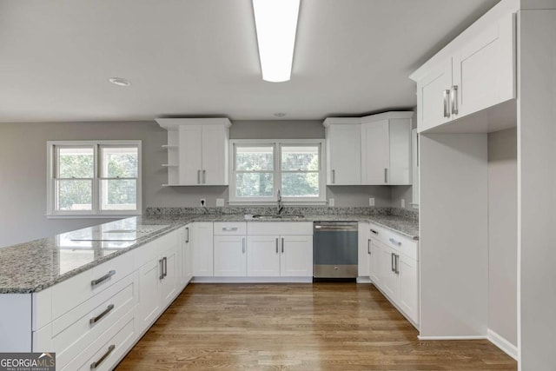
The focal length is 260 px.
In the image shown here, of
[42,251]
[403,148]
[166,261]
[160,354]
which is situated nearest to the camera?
[42,251]

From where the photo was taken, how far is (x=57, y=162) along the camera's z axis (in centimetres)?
419

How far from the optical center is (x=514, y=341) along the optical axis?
1.98 meters

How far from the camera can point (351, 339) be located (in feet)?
7.30

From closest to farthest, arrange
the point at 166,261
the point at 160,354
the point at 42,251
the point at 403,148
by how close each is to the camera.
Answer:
the point at 42,251 → the point at 160,354 → the point at 166,261 → the point at 403,148

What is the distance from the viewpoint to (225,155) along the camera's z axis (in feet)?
12.7

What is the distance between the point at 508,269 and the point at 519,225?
99 cm

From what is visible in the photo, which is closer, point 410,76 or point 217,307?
point 410,76

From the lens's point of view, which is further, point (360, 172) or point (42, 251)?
point (360, 172)

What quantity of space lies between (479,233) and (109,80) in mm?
3650

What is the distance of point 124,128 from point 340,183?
3.45 meters

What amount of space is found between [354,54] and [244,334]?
2.52 m

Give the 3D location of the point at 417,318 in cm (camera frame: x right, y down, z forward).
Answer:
(120, 115, 228)

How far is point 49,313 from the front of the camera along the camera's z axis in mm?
1229

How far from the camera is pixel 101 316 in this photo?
1605 mm

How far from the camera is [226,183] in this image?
12.7 feet

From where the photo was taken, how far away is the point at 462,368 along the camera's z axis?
6.14 ft

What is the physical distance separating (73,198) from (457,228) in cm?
515

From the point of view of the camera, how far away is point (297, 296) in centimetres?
310

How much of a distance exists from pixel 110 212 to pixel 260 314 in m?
2.98

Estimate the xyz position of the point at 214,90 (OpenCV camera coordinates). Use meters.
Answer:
(-0.70, -1.04, 2.89)

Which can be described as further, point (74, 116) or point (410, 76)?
point (74, 116)

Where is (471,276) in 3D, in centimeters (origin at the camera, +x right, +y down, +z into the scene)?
(161, 76, 220)
